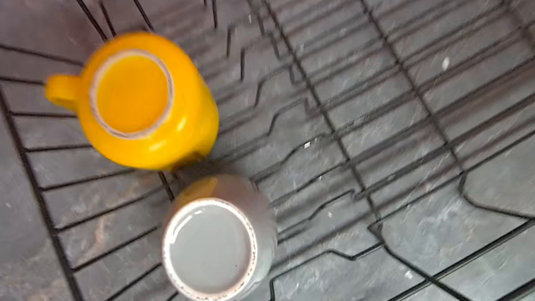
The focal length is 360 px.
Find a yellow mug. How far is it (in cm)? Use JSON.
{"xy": [140, 100], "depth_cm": 21.5}
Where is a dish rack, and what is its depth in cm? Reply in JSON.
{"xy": [480, 29], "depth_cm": 33.9}
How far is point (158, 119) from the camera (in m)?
0.212
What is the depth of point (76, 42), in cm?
35.8
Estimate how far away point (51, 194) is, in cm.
33.6
